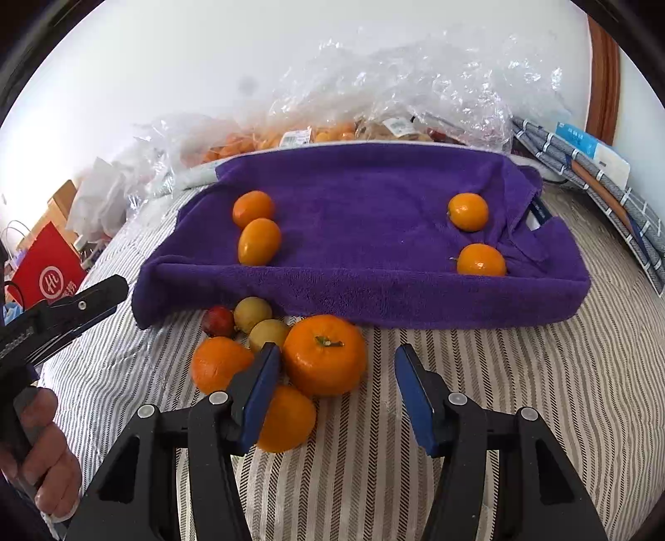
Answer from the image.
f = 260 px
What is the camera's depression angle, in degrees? 46°.
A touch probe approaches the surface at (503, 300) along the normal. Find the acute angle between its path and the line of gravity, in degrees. 77°.
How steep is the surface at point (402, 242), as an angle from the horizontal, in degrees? 2°.
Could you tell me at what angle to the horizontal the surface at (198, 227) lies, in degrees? 45°.
